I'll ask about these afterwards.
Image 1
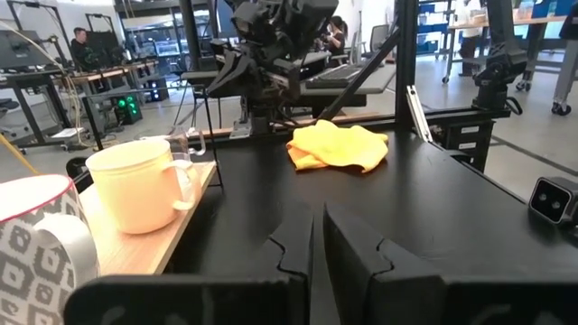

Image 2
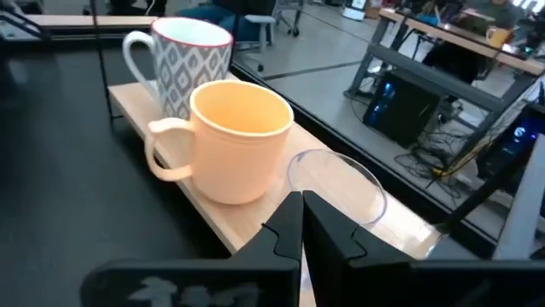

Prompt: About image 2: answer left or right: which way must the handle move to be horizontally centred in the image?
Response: right

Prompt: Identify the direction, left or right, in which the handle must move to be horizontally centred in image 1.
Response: right

